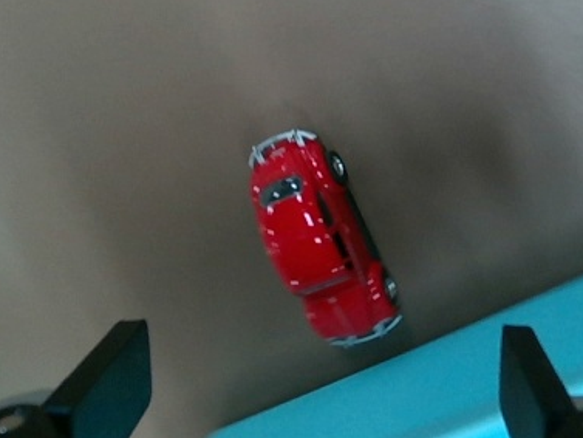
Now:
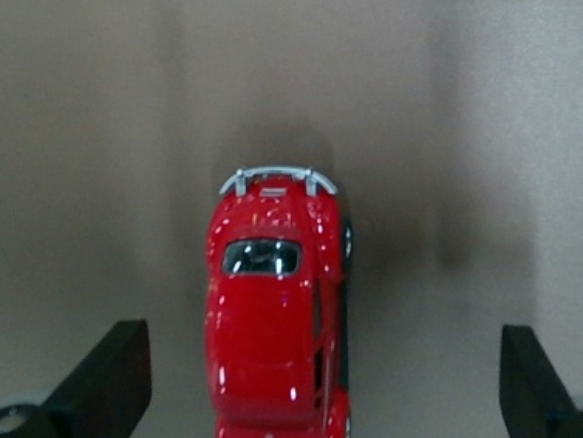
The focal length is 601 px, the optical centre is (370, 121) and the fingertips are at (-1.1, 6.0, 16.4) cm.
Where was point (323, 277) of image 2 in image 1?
[324, 192]
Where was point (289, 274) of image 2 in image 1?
[301, 199]
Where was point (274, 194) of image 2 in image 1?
[279, 153]
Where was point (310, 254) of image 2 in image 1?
[309, 182]
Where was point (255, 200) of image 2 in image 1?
[270, 161]
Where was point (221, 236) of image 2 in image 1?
[258, 191]
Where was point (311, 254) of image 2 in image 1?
[310, 182]
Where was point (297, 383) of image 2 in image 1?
[330, 259]
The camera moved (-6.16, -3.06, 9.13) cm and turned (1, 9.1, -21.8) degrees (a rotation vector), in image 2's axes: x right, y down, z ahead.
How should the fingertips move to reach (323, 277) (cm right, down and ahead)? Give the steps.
In image 1: (324, 192)
Lens distortion: small
With the camera's turn undone = (324, 192) rotated by (-1, -9.1, 21.8) degrees = (202, 163)
Disparity in x = 202 − 323 = -121 px
Pixels from centre = 202 − 370 = -168 px
Depth = (focal length × move right − pixels from centre × move ahead) / disparity = (601 × (-6.16) − (-168) × 9.13) / (-121) = (-3702.16 − (-1533.84)) / (-121) = -2168.32 / (-121) = 17.9 cm
Right of the camera = (x − centre x) × depth / focal length = (323 − 370) × 17.9 / 601 = -1.4 cm
Down from the camera = (y − centre y) × depth / focal length = (277 − 121) × 17.9 / 601 = 4.6 cm
Offset = (right, down, depth) − fingertips = (-1.4, 4.6, 17.9) − (-1.1, 6.0, 16.4) = (-0.3, -1.4, 1.5) cm
Between the fingers? no
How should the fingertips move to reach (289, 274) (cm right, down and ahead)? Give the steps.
In image 1: (301, 199)
Lens distortion: small
With the camera's turn undone = (301, 199) rotated by (-1, -9.1, 21.8) degrees = (176, 162)
Disparity in x = 176 − 289 = -113 px
Pixels from centre = 176 − 370 = -194 px
Depth = (focal length × move right − pixels from centre × move ahead) / disparity = (601 × (-6.16) − (-194) × 9.13) / (-113) = (-3702.16 − (-1771.22)) / (-113) = -1930.94 / (-113) = 17.1 cm
Right of the camera = (x − centre x) × depth / focal length = (289 − 370) × 17.1 / 601 = -2.3 cm
Down from the camera = (y − centre y) × depth / focal length = (274 − 121) × 17.1 / 601 = 4.4 cm
Offset = (right, down, depth) − fingertips = (-2.3, 4.4, 17.1) − (-1.1, 6.0, 16.4) = (-1.2, -1.6, 0.7) cm
Between the fingers? maybe
